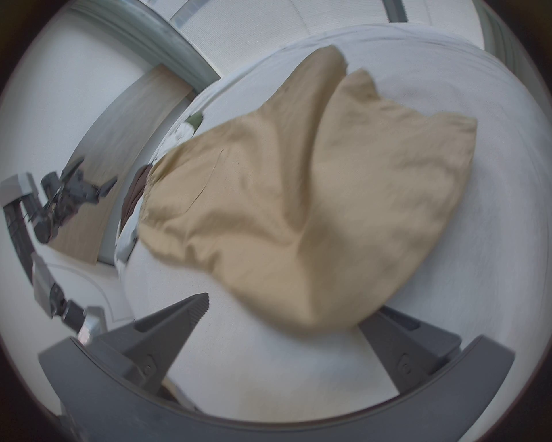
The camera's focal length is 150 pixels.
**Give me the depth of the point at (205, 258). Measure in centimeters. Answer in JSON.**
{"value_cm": 12.9}

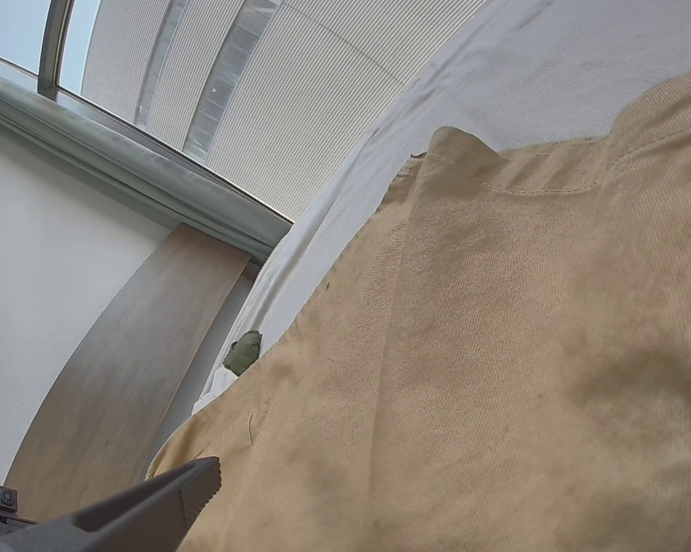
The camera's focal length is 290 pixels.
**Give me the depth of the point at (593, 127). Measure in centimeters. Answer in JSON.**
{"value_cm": 9.0}

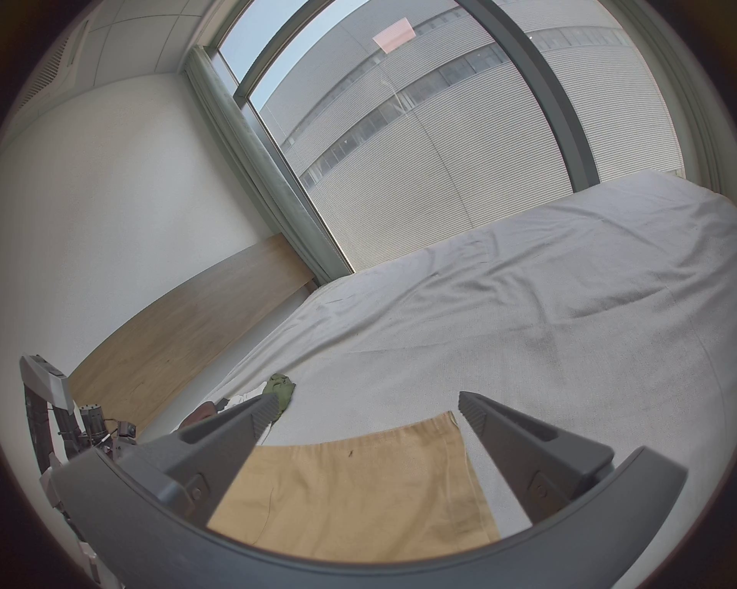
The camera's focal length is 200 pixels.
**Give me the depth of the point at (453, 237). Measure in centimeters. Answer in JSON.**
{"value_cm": 77.8}

